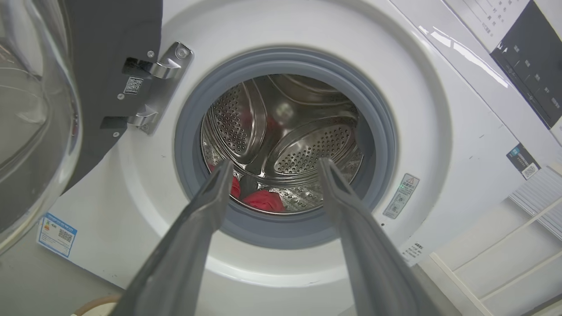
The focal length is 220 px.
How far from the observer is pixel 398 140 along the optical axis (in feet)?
1.039

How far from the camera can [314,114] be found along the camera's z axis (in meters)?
0.693

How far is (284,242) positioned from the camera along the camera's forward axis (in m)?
0.407

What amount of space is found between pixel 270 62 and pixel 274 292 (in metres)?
0.433

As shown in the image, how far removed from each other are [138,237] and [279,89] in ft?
1.660

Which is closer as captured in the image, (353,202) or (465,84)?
(353,202)

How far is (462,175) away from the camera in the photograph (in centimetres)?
31.3

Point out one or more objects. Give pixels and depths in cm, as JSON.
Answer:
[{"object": "steel drum", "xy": [307, 145], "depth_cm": 73.7}]

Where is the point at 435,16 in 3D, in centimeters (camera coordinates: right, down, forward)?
(17.8, -15.5, 23.9)

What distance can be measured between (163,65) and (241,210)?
1.004 feet

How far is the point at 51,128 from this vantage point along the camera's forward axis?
0.156 meters

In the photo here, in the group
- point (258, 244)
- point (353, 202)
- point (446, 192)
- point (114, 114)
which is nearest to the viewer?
point (353, 202)

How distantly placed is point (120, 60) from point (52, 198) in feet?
0.447

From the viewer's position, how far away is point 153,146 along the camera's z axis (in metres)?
0.342

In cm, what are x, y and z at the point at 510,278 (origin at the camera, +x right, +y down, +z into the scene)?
(168.2, 92.3, 146.7)

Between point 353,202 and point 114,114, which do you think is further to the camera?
point 114,114

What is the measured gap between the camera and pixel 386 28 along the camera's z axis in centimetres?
25.2

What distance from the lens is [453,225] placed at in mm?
349
